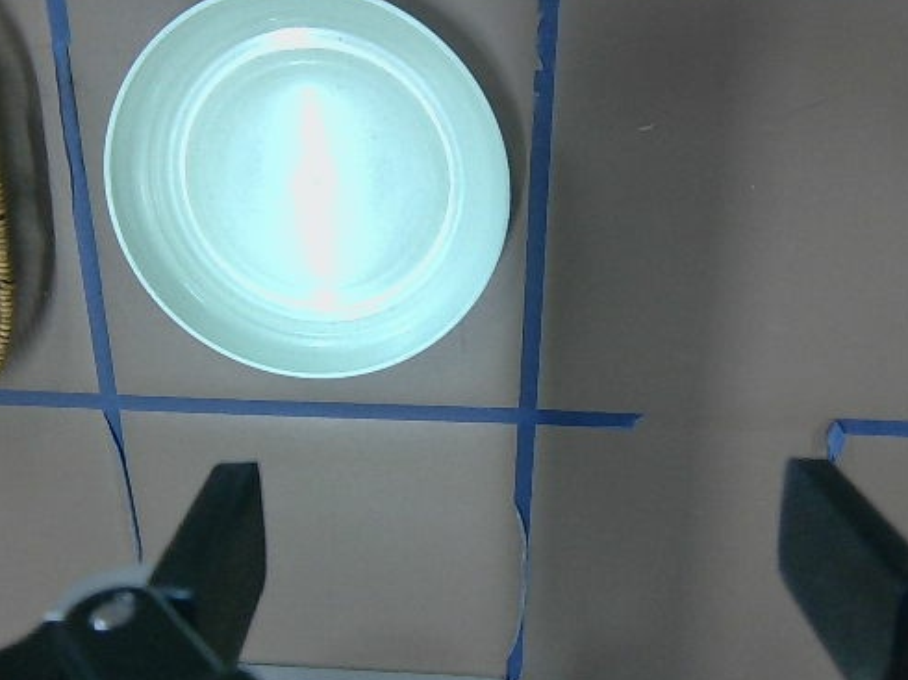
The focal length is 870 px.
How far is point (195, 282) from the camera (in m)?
0.447
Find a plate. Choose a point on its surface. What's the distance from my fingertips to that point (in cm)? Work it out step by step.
Where the fingertips would meet: pixel (519, 482), depth ≈ 15.9 cm
Plate: pixel (308, 167), depth ≈ 43.3 cm
Ahead = object depth − fingertip depth = 43.3 − 15.9 = 27.4 cm
Right of the fingertips ≈ -8.5 cm
Down from the fingertips ≈ -9.1 cm
Distance = √(ahead² + right² + down²) = √(27.4² + (-8.5)² + (-9.1)²) = 30.1 cm
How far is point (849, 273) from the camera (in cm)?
44.4
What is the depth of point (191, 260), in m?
0.446
